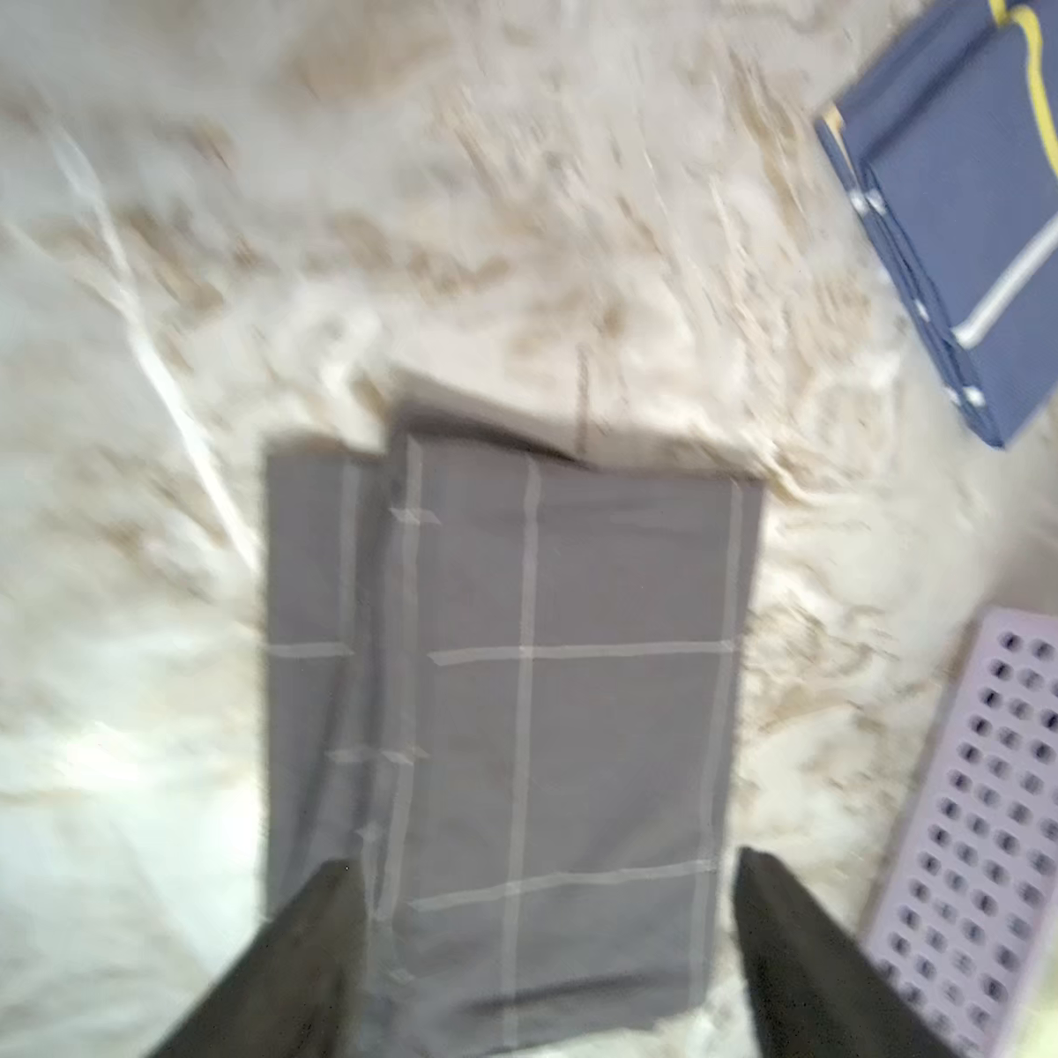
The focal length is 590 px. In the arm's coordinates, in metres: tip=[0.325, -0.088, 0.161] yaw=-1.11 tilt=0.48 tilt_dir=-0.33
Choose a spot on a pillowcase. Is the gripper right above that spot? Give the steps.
Pillowcase: at (540, 685)
Spot straight below the gripper: (428, 632)
Gap right in the image ~ 0.043 m
Gap up in the image ~ -0.026 m
Image right, in the arm's axes = (cos(yaw), sin(yaw)) = (cos(-1.11), sin(-1.11)) = (0.445, -0.896)
Image up, in the arm's axes = (-sin(yaw), cos(yaw)) = (0.896, 0.445)
Move = gap right * image right + gap up * image up = 0.043 * (0.445, -0.896) + (-0.026) * (0.896, 0.445) = (-0.004, -0.050) m
Target = tip + move = (0.325, -0.088) + (-0.004, -0.050) = (0.321, -0.138) m
Length of the move = sqrt((-0.004)**2 + (-0.050)**2) = 0.050 m
Lined up (within 0.02 m)? 0.050 >= 0.02, so no
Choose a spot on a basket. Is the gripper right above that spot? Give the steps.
Basket: at (997, 804)
Spot straight below the gripper: (428, 632)
Gap right in the image ~ 0.263 m
Gap up in the image ~ -0.098 m
Image right, in the arm's axes = (cos(yaw), sin(yaw)) = (cos(-1.11), sin(-1.11)) = (0.445, -0.896)
Image up, in the arm's axes = (-sin(yaw), cos(yaw)) = (0.896, 0.445)
Move = gap right * image right + gap up * image up = 0.263 * (0.445, -0.896) + (-0.098) * (0.896, 0.445) = (0.029, -0.279) m
Target = tip + move = (0.325, -0.088) + (0.029, -0.279) = (0.354, -0.367) m
Length of the move = sqrt(0.029**2 + (-0.279)**2) = 0.281 m
Lined up (within 0.02 m)? 0.281 >= 0.02, so no
